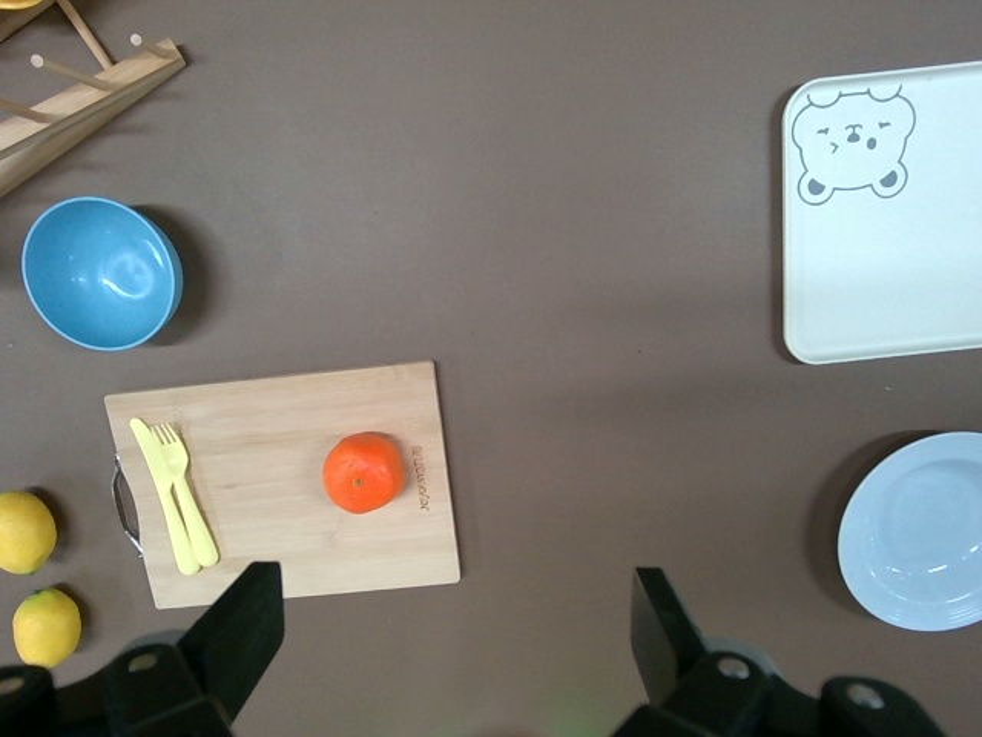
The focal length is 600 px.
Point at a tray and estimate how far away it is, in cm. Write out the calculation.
Location: (881, 146)
Endpoints: (882, 72), (882, 356)
Span in the image = 356 − 72 = 284 px
True span ≈ 26.8 cm
Depth = focal length × true span ÷ span in the image = 600 × 26.8 ÷ 284 = 56.6 cm
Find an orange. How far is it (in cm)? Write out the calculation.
Location: (362, 467)
Endpoints: (323, 485), (401, 459)
Span in the image = √((401 − 323)² + (485 − 459)²) = 82 px
True span ≈ 7.4 cm
Depth = focal length × true span ÷ span in the image = 600 × 7.4 ÷ 82 = 54.1 cm
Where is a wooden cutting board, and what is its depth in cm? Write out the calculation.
Location: (261, 436)
Endpoints: (135, 504), (445, 471)
Span in the image = √((445 − 135)² + (504 − 471)²) = 312 px
True span ≈ 32.3 cm
Depth = focal length × true span ÷ span in the image = 600 × 32.3 ÷ 312 = 62.1 cm
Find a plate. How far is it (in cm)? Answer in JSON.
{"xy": [912, 521], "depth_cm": 62.5}
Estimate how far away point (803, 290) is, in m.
0.583
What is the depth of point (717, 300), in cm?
58.7
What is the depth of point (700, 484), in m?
0.623
